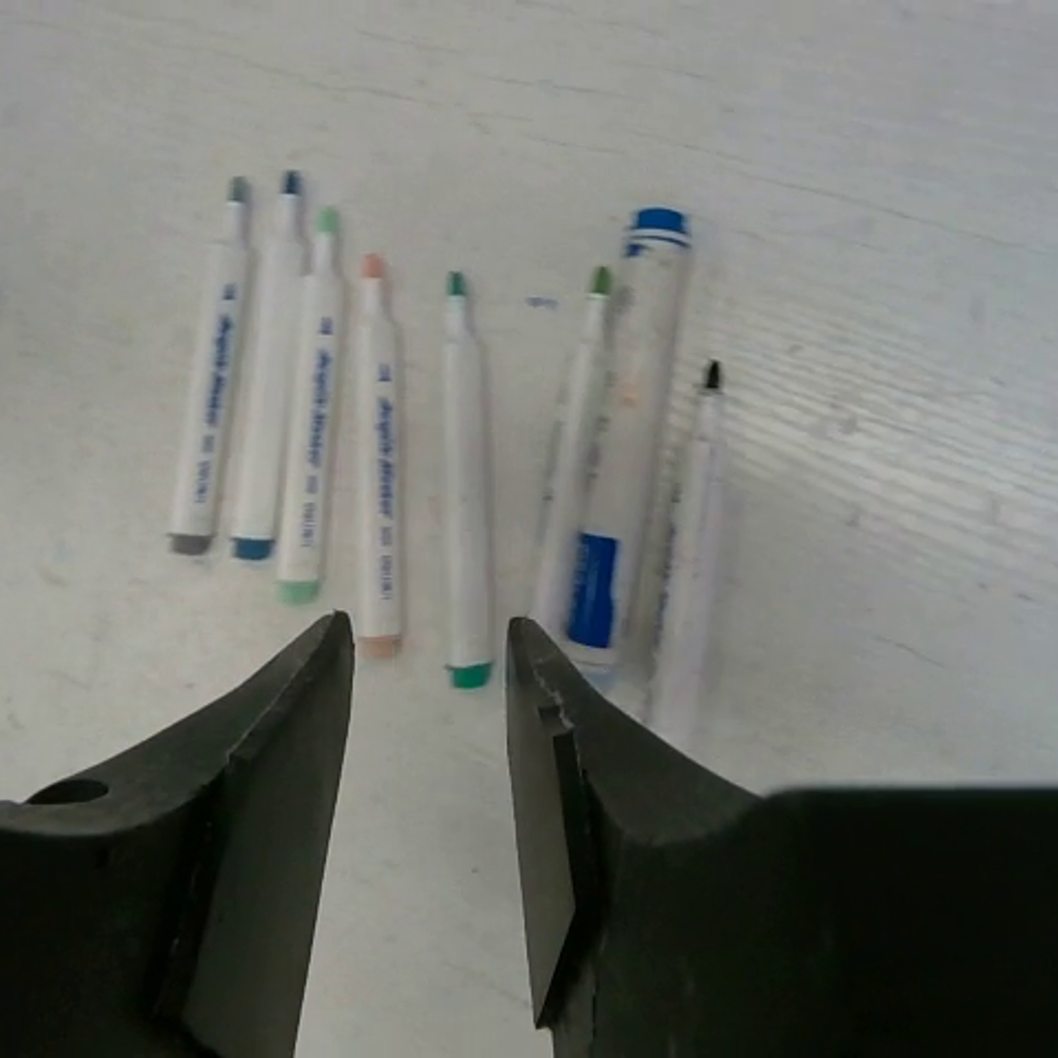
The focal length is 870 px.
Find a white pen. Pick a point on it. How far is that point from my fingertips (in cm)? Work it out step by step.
Where the fingertips would meet: at (426, 638), depth ≈ 14.9 cm
White pen: at (225, 276), depth ≈ 25.1 cm
Forward = object depth − fingertip depth = 25.1 − 14.9 = 10.2 cm
Right of the fingertips ≈ -6.3 cm
Down from the fingertips ≈ -9.4 cm
Total distance = √(forward² + right² + down²) = √(10.2² + (-6.3)² + (-9.4)²) = 15.2 cm
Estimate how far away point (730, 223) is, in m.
0.21
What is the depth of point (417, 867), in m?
0.25
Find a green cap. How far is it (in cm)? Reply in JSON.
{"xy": [470, 677], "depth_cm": 23.4}
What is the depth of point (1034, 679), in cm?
19.8
